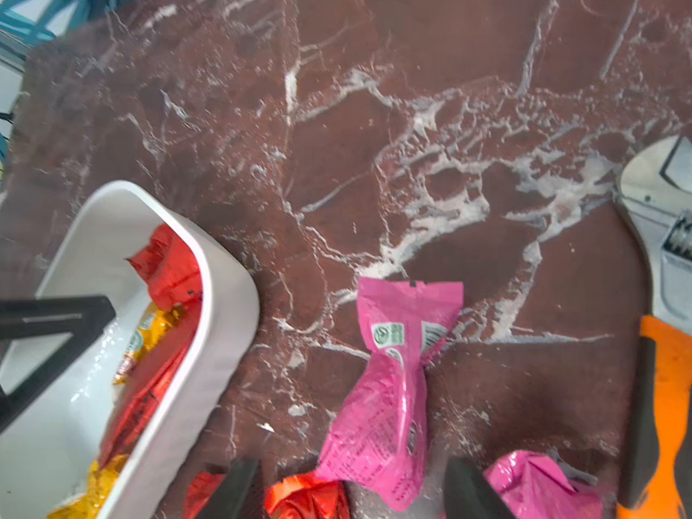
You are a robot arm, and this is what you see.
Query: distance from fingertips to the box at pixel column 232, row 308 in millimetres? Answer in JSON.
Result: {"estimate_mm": 159}
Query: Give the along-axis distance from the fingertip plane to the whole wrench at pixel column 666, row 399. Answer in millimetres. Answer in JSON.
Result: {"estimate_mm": 57}
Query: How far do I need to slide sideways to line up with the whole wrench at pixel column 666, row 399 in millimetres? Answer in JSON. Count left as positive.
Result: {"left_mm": -137}
